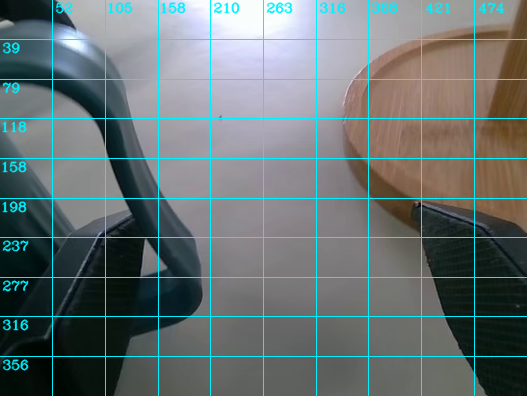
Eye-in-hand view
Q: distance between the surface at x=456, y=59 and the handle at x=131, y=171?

approx 17.4 centimetres

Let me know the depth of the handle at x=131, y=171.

Its depth is about 6.0 centimetres.

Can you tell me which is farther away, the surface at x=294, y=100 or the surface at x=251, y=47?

I think the surface at x=251, y=47.

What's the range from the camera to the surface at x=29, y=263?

It's about 7.3 centimetres away.

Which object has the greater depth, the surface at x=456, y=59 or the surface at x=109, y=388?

the surface at x=456, y=59

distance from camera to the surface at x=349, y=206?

Somewhere near 14.5 centimetres.

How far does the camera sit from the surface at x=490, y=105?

Depth: 14.5 centimetres.

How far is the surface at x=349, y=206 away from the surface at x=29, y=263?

Estimated: 10.6 centimetres.

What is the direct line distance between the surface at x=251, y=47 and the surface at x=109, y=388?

About 22.2 centimetres apart.

